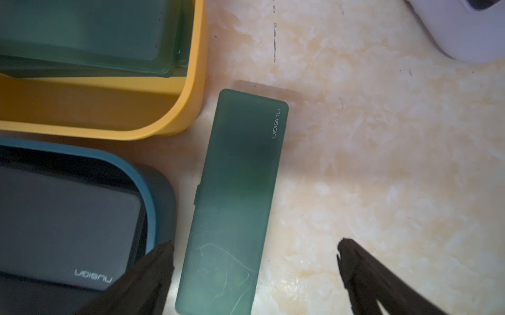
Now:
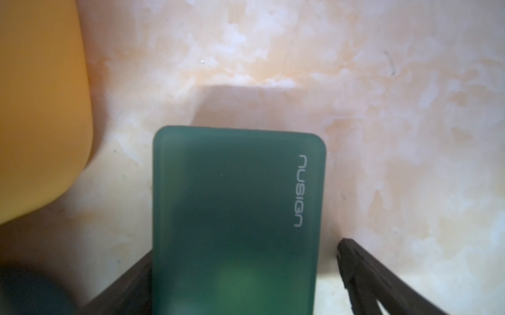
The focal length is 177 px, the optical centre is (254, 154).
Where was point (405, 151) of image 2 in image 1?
[346, 145]
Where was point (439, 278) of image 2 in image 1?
[359, 217]
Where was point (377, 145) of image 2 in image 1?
[332, 140]
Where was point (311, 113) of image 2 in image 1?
[302, 119]
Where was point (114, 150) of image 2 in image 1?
[204, 118]
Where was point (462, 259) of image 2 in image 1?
[371, 208]
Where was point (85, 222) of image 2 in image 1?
[180, 151]
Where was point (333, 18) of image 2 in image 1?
[317, 79]
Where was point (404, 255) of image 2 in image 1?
[341, 200]
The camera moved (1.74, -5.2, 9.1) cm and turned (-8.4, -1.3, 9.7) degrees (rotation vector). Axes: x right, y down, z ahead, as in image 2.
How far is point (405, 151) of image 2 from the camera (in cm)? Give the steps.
In image 1: (346, 145)
Lens distortion: small
With the camera's turn undone = (346, 145) rotated by (8.4, 1.3, -9.7) degrees = (348, 102)
Shift in x = 348 − 405 = -57 px
Pixels from centre = 348 − 254 = 94 px
Depth = (focal length × move right − pixels from centre × move ahead) ÷ shift = (177 × 1.74 − 94 × 9.1) ÷ (-57) = (307.98 − 855.4) ÷ (-57) = -547.42 ÷ (-57) = 9.6 cm
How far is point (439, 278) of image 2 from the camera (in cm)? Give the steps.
In image 1: (359, 217)
Lens distortion: small, but non-square pixels can throw off triangulation
Estimated depth ≈ 10.2 cm
